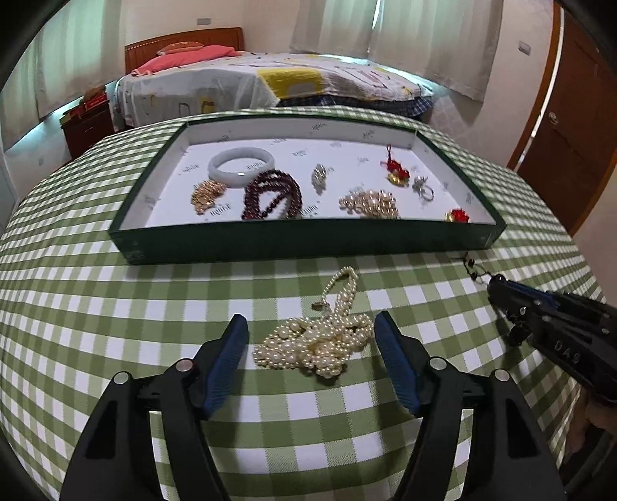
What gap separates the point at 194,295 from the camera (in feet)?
0.44

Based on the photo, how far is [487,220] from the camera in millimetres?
193

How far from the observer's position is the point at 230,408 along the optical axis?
9.5 centimetres

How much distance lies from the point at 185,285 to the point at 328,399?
0.359 feet

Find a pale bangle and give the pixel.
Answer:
(241, 165)

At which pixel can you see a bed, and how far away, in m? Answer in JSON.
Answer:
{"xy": [270, 80], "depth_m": 0.436}

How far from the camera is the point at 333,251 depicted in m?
0.16

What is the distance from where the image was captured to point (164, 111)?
73.0 centimetres

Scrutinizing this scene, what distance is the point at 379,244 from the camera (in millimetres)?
160

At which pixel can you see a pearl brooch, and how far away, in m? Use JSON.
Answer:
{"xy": [371, 204], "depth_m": 0.196}

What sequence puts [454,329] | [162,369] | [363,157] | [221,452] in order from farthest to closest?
[363,157] > [454,329] > [162,369] > [221,452]

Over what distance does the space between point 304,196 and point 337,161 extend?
0.272 feet

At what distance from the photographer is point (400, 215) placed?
0.670ft

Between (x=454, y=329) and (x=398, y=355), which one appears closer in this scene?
(x=398, y=355)

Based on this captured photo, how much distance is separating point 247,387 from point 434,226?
6.13 inches

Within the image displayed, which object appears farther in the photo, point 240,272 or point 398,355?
point 240,272

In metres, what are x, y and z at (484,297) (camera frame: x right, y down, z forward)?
(0.143, 0.033, 0.156)

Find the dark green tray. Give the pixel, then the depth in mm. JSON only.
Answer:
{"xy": [308, 241], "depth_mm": 148}

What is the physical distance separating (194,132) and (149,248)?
0.20 metres

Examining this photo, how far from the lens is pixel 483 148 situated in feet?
3.99

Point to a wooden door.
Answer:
(570,126)

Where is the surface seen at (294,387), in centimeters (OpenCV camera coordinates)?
(-0.9, 6.6, 10.7)
